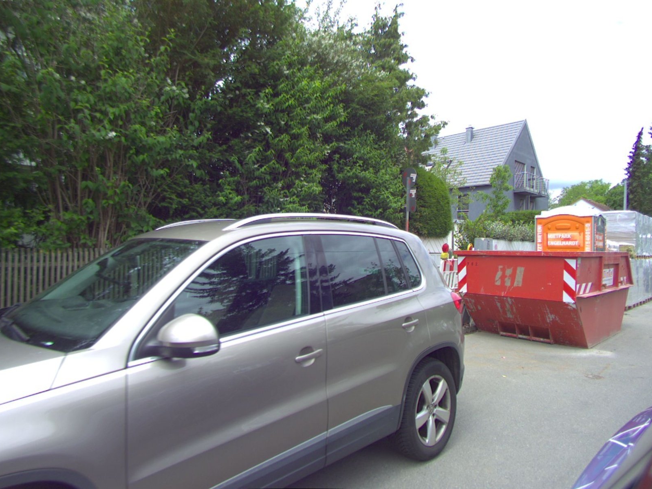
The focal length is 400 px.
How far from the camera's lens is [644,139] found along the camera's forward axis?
45.6 metres

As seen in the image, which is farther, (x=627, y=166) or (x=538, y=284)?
(x=627, y=166)

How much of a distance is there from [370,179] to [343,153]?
0.72 meters

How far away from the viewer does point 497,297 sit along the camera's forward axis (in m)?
6.67

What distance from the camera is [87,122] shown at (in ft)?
14.3

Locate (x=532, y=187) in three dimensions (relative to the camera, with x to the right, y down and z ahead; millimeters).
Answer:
(15597, -4216, 31910)

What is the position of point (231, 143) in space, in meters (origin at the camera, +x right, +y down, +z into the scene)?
(-1.42, -1.45, 5.93)

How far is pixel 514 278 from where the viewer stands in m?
6.43

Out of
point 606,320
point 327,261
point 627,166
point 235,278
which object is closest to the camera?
point 327,261

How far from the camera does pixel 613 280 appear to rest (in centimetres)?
700

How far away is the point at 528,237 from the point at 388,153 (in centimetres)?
787

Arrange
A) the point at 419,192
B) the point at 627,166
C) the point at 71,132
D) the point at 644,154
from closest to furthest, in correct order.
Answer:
1. the point at 71,132
2. the point at 419,192
3. the point at 644,154
4. the point at 627,166

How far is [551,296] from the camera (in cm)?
604

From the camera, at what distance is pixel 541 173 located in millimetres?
35710

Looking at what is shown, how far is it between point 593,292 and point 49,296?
6.66 meters

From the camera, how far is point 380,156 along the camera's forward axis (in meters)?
8.39

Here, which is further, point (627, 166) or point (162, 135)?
point (627, 166)

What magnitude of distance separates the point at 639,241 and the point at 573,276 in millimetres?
7136

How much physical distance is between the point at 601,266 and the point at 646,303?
21.5ft

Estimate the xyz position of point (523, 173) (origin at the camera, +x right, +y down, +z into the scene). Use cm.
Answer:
(1564, -546, 3347)

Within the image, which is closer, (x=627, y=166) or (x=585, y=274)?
(x=585, y=274)

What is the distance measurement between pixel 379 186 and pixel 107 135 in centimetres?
513

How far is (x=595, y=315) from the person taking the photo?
20.8ft
